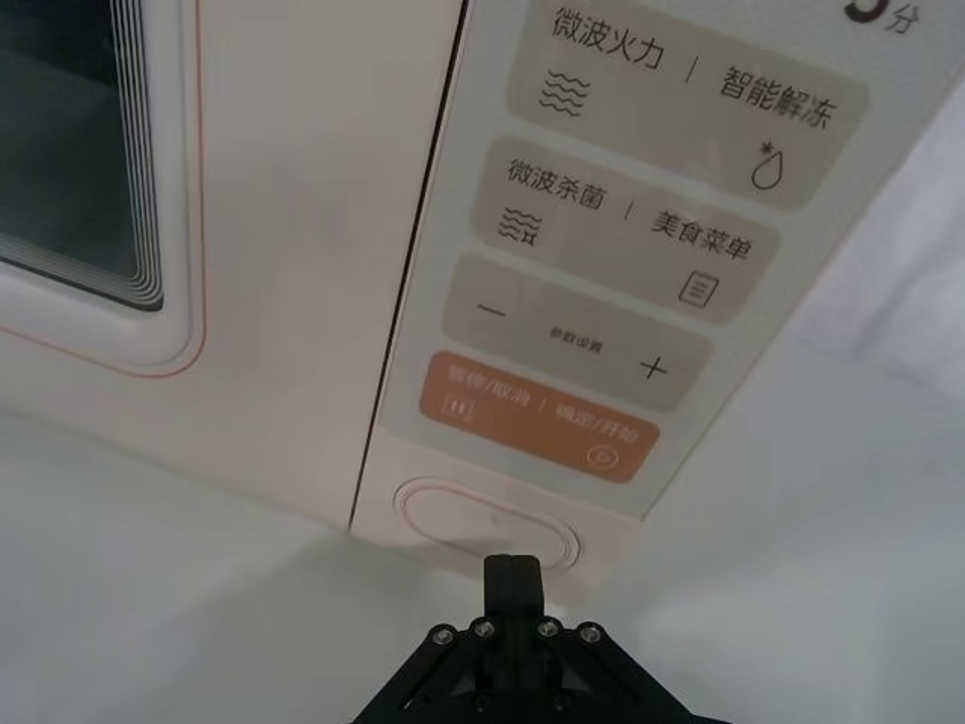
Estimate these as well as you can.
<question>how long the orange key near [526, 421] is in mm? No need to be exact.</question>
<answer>The estimated length of the orange key near [526, 421] is 59 millimetres.</answer>
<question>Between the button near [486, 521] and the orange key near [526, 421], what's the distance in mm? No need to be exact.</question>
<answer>Taking depth into account, the button near [486, 521] and the orange key near [526, 421] are 43 millimetres apart.</answer>
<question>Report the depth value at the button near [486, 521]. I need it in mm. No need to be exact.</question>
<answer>From the look of it, the button near [486, 521] is 176 millimetres from the camera.</answer>
